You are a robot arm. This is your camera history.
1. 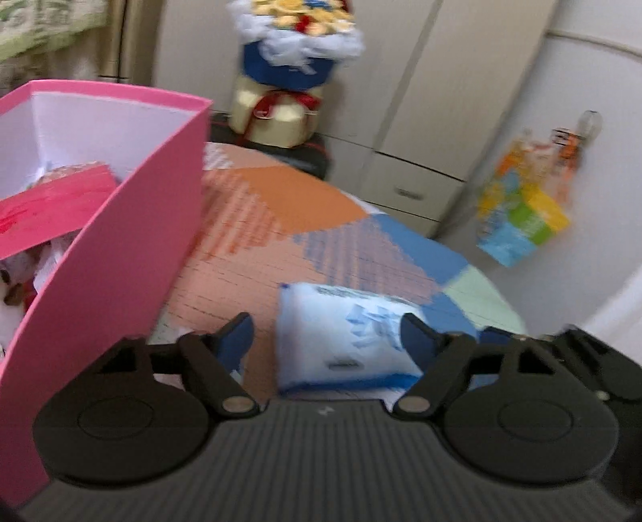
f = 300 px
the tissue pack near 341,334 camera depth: 18cm.
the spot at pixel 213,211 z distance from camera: 27cm.
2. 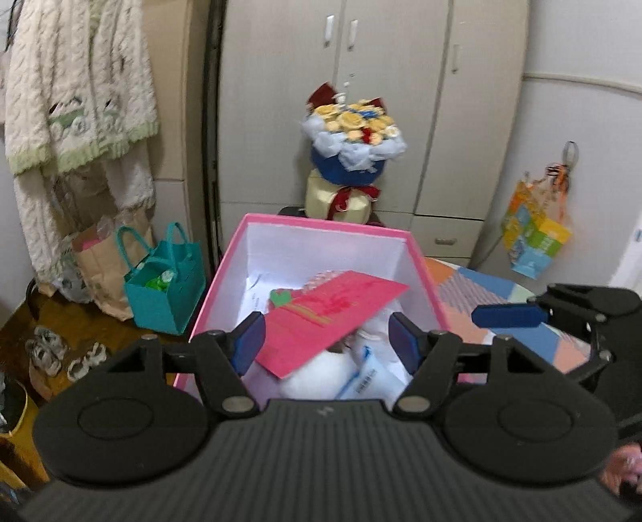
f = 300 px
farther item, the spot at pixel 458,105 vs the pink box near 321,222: The spot at pixel 458,105.
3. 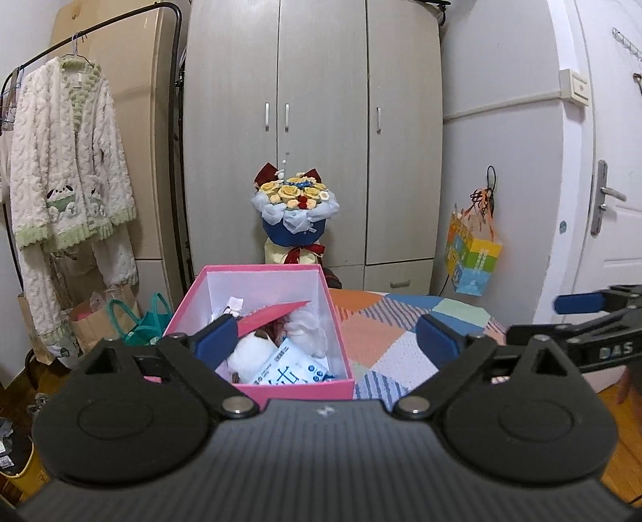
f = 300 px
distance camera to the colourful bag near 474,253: 86cm.
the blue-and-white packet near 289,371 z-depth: 34cm.
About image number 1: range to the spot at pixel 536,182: 49cm.
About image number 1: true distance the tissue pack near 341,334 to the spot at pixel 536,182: 55cm.
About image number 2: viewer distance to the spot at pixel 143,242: 94cm.
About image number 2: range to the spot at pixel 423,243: 118cm.
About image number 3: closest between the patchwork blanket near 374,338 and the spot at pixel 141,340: The patchwork blanket near 374,338.
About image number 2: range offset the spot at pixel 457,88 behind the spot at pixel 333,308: 56cm.
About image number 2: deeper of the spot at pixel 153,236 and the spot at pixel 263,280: The spot at pixel 153,236.
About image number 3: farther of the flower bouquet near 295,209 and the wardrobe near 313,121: The wardrobe.
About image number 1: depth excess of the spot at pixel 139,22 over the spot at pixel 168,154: 50cm.
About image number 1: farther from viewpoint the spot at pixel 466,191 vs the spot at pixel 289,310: The spot at pixel 466,191.
